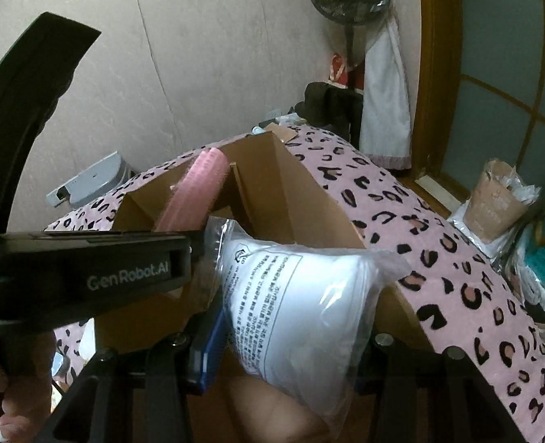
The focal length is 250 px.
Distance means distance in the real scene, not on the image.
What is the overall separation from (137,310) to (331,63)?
141.6 centimetres

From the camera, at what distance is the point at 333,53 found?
1.108 metres

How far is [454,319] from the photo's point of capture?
210mm

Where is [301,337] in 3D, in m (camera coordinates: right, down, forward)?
(0.009, 0.039, 0.077)

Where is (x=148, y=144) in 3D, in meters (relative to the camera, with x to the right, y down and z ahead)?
(-0.596, -0.372, 1.061)

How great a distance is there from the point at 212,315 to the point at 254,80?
1225 millimetres

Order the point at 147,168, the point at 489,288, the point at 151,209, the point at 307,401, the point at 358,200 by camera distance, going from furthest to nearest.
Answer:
the point at 147,168 > the point at 358,200 > the point at 489,288 > the point at 151,209 > the point at 307,401

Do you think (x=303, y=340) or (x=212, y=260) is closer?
(x=303, y=340)

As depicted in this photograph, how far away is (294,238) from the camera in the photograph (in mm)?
277

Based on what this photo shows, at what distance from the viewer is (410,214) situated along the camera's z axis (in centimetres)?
33.6

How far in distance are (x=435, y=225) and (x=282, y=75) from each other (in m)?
1.103

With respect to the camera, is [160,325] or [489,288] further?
[489,288]

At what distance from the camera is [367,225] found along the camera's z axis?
325 millimetres

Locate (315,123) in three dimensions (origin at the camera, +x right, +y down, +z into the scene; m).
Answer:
(0.205, -0.469, 1.122)

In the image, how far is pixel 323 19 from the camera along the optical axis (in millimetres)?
960

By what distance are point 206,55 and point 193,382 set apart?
119.0 cm

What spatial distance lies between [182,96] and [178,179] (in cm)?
101.2

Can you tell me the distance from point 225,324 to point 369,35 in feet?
3.979

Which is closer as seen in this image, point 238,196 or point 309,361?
point 309,361

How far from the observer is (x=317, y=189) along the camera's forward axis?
147 mm

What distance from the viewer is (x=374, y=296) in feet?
0.258

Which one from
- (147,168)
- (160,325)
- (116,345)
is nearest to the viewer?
(116,345)

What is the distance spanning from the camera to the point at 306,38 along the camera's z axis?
3.320 feet
